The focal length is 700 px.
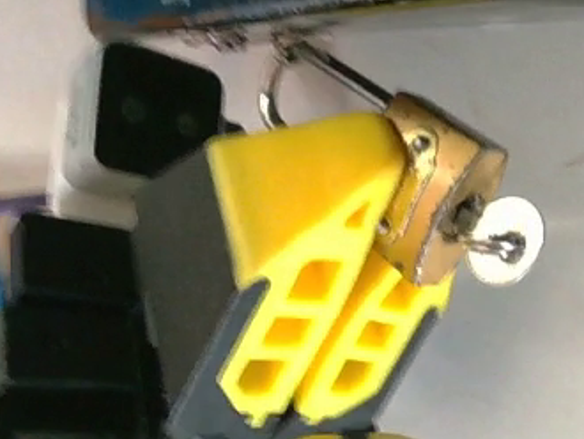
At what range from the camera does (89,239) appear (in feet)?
0.576

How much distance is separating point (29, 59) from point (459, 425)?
65.4 centimetres

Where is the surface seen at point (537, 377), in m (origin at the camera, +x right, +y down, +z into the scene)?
(0.066, 0.043, 0.182)

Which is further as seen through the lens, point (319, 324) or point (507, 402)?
point (507, 402)

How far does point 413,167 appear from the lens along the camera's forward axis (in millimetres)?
127

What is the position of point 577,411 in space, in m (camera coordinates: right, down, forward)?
(0.072, 0.048, 0.169)

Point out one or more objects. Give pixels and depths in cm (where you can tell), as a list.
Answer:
- padlock (453, 193): 12.0 cm
- key (507, 238)

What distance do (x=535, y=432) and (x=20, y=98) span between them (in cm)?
67.7

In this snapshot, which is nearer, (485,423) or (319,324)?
(319,324)

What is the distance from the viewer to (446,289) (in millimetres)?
153

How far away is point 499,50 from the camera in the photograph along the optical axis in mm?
180

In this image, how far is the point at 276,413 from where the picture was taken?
0.484 feet

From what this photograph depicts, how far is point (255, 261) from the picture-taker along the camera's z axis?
0.125m

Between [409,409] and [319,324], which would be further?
[409,409]

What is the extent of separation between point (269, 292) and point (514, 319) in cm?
8.9

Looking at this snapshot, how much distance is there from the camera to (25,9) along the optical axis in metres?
0.733

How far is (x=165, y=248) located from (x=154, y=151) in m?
0.061

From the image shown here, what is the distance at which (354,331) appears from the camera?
5.65 inches
